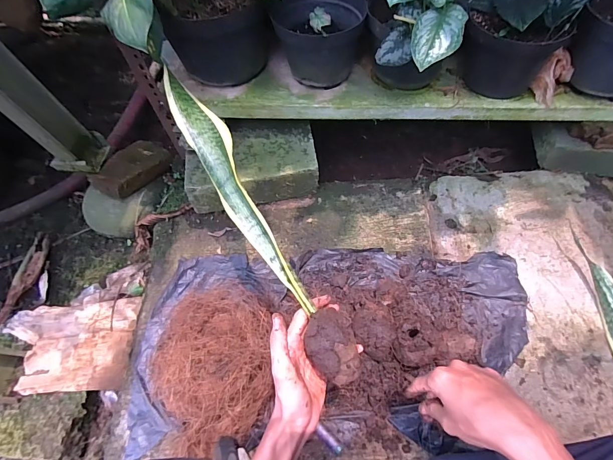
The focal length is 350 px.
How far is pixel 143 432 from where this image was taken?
567 millimetres

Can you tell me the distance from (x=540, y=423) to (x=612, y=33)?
631mm

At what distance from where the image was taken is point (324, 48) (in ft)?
1.969

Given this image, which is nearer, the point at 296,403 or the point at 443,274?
the point at 296,403

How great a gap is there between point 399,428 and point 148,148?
2.440 ft

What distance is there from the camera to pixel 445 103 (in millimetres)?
642

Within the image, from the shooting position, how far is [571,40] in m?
0.624

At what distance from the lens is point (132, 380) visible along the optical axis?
0.600 metres

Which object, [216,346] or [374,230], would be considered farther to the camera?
[374,230]

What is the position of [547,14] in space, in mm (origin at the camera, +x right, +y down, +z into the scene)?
(394, -352, 522)

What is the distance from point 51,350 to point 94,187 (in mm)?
329

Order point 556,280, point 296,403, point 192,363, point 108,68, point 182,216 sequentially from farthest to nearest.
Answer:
point 108,68 > point 182,216 > point 556,280 > point 192,363 > point 296,403

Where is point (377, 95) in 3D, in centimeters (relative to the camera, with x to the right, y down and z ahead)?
(14.2, -26.6, 66.5)

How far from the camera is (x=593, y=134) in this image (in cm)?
64.5

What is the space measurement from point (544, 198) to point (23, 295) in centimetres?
111.5

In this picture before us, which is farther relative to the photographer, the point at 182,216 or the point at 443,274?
the point at 182,216

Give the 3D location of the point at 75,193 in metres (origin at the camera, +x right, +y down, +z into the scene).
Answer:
(-0.565, -0.092, 0.913)

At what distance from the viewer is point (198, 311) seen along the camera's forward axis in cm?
59.5

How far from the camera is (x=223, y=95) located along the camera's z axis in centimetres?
69.8

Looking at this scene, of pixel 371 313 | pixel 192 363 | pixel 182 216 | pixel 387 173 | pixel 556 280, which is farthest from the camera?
pixel 387 173

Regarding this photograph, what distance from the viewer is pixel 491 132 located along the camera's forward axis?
893 millimetres

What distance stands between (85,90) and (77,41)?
0.207 meters

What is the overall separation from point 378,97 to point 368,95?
2.1 cm
